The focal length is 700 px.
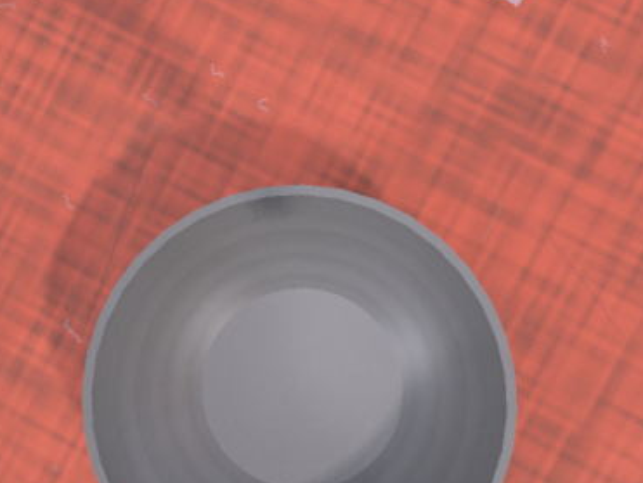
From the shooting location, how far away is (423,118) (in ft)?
0.837

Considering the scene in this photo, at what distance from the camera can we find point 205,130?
25.7 cm

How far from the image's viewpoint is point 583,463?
24.3 centimetres

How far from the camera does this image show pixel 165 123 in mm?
258

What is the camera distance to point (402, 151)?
25.4 centimetres

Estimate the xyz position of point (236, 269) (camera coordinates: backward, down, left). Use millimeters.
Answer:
(-240, 10, 29)

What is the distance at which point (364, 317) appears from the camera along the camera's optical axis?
0.805 ft

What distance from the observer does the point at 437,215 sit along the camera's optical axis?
0.827ft

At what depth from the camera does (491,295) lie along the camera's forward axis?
0.817 ft
